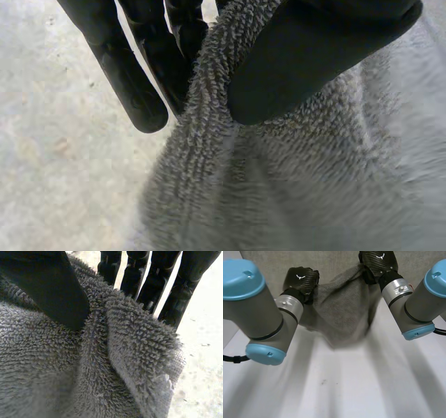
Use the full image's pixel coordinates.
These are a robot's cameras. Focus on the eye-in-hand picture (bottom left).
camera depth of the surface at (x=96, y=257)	82 cm
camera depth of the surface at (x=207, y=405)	46 cm
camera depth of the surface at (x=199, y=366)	50 cm
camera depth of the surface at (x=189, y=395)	48 cm
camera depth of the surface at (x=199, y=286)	61 cm
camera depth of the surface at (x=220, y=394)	46 cm
